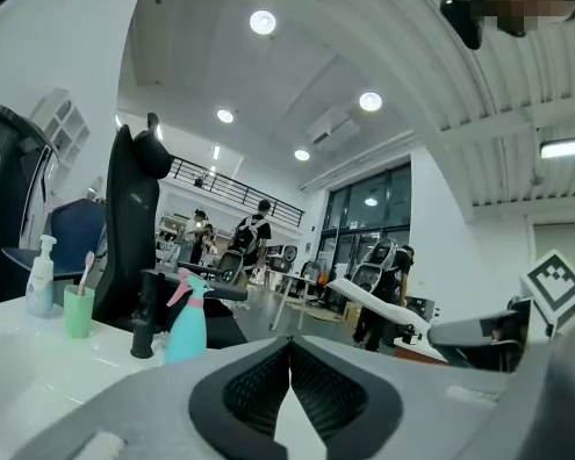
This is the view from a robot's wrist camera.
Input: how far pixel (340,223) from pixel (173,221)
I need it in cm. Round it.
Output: 512 cm.
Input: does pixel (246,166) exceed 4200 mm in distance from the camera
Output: Yes.
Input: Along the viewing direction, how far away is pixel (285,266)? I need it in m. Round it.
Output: 2.38 m.
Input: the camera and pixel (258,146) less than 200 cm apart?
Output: No.
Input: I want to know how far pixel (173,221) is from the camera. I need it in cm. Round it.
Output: 466 cm.
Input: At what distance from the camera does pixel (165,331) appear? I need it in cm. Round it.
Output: 31 cm.
